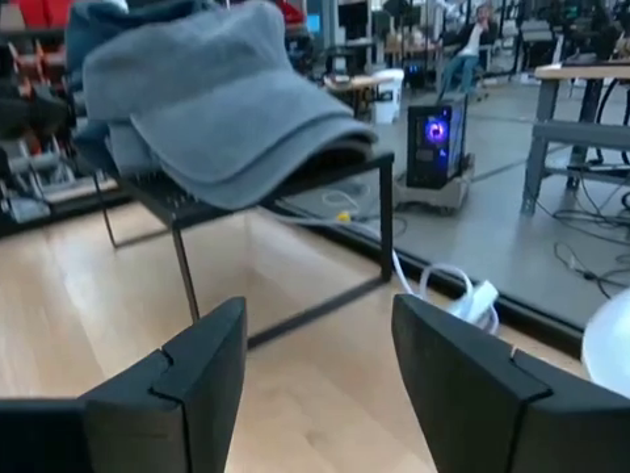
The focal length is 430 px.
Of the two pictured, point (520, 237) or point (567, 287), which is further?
point (520, 237)

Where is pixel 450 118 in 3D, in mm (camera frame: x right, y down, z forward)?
(797, -696, 2590)

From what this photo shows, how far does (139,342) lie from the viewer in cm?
37.6

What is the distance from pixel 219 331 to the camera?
3.13 inches

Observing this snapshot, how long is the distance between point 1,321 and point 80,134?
20.9cm

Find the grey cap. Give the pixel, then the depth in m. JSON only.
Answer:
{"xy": [223, 107], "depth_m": 0.311}

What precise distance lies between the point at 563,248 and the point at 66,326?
8.347 feet

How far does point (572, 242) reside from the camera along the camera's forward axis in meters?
2.45

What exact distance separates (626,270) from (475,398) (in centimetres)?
258.4

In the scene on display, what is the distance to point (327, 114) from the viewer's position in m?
0.30

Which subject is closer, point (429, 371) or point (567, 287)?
point (429, 371)

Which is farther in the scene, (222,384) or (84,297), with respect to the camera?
(84,297)

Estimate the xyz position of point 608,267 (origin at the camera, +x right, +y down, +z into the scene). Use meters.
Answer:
(1.434, 0.152, 2.200)

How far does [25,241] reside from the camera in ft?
1.94

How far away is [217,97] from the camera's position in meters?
0.32

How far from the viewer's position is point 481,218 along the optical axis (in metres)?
2.78

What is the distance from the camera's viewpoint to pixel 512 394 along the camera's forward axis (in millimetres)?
63

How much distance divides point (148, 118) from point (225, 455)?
1.021ft
